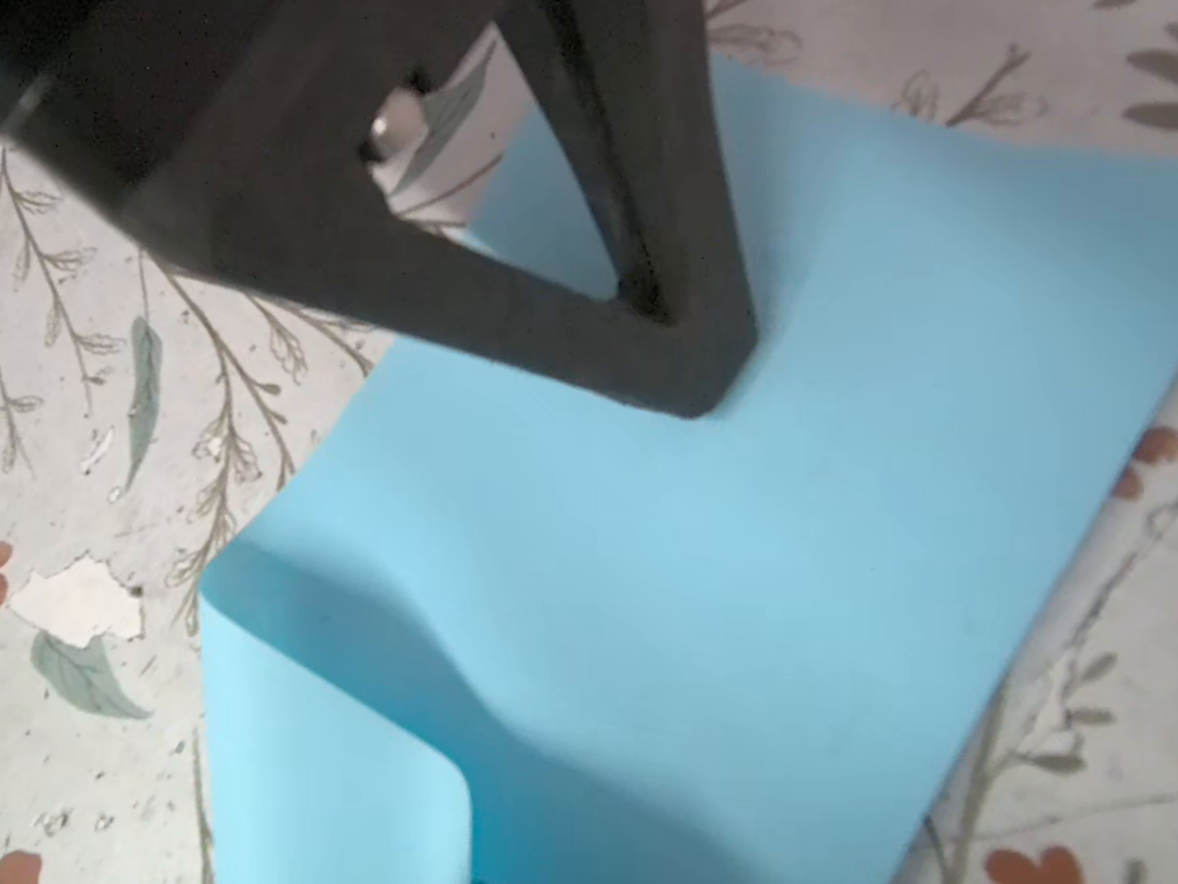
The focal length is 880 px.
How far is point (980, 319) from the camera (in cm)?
11.3
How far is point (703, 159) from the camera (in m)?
0.102
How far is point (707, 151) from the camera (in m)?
0.102
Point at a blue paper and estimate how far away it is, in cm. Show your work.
Pixel: (607, 656)
Edges: (311, 463), (926, 808)
Apparent size = sqrt((926 - 311)**2 + (808 - 463)**2) = 705 px
Physical size ~ 9.8 cm
Distance from the camera = focal length * physical size / apparent size = 880 * 9.8 / 705 = 12.2 cm
